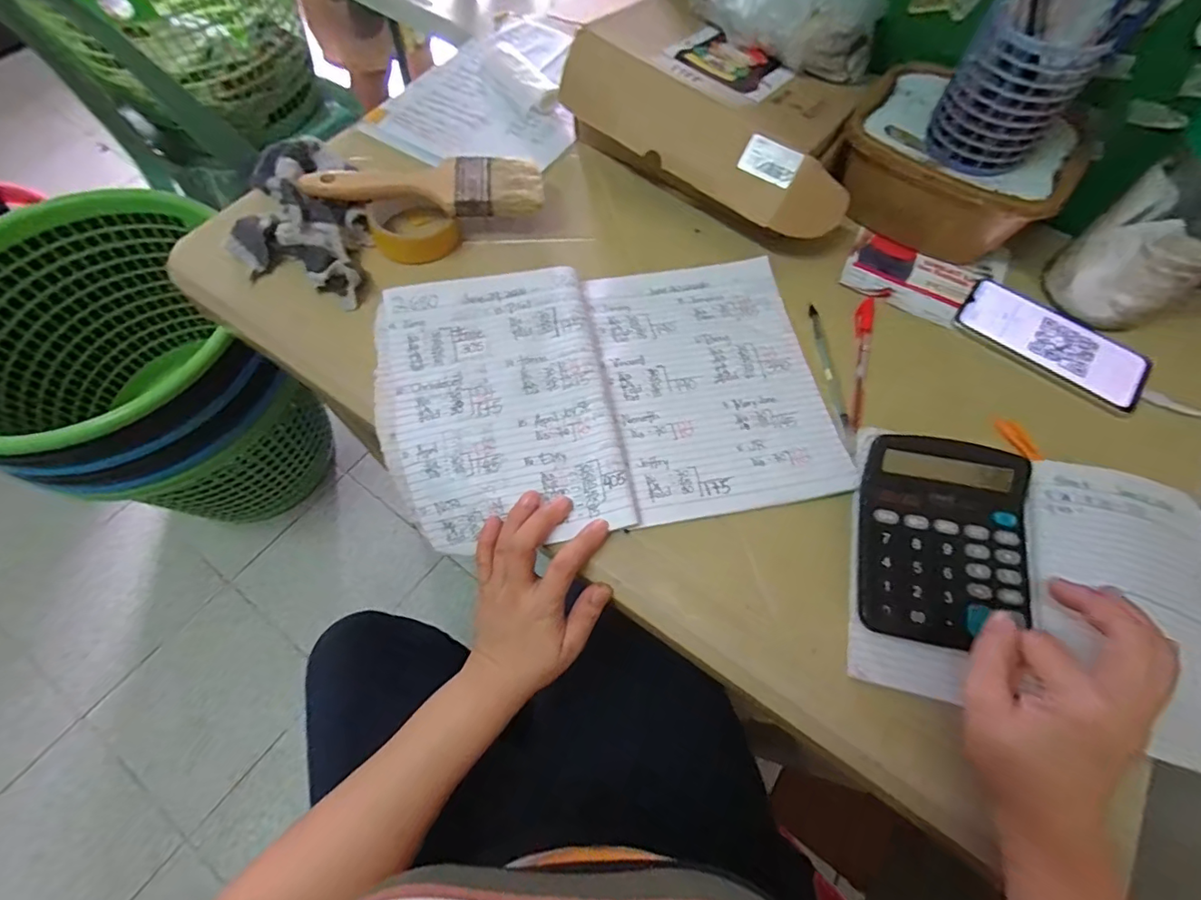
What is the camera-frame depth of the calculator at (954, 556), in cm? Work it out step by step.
Edge pixels: (943, 438), (944, 649)
True span parallel to the image plane ≈ 15.2 cm
Span in the image = √((944 - 943)² + (649 - 438)²) = 211 px
Focal length ≈ 530 px
Distance from the camera = focal length × true span / span in the image = 530 × 15.2 / 211 = 38.2 cm
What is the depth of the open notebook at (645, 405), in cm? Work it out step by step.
Edge pixels: (375, 429), (812, 375)
True span parallel to the image plane ≈ 38.0 cm
Span in the image = √((812 - 375)² + (429 - 375)²) = 440 px
Distance from the camera = focal length × true span / span in the image = 530 × 38.0 / 440 = 45.8 cm
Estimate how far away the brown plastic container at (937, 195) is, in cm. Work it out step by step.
Edge pixels: (846, 123), (1059, 212)
True span parallel to the image plane ≈ 22.7 cm
Span in the image = √((1059 - 846)² + (212 - 123)²) = 231 px
Distance from the camera = focal length × true span / span in the image = 530 × 22.7 / 231 = 52.1 cm
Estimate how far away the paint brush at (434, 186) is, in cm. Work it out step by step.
Edge pixels: (297, 186), (543, 186)
True span parallel to the image plane ≈ 23.2 cm
Span in the image = 543 - 297 = 246 px
Distance from the camera = focal length × true span / span in the image = 530 × 23.2 / 246 = 50.0 cm
